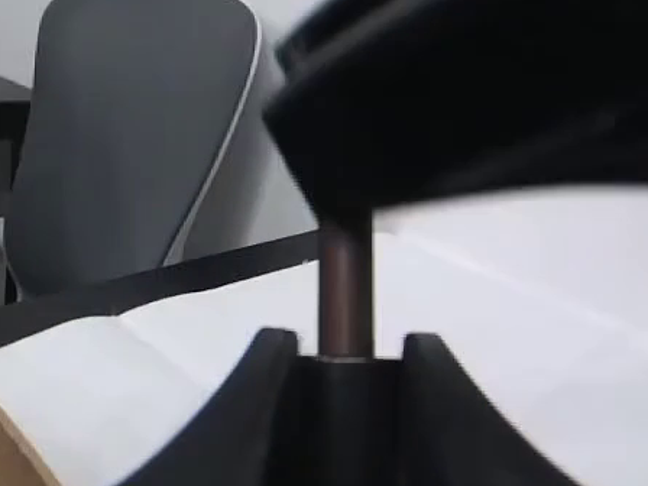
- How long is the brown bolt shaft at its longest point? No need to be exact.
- 2 centimetres
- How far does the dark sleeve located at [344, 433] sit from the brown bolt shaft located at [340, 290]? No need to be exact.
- 2 centimetres
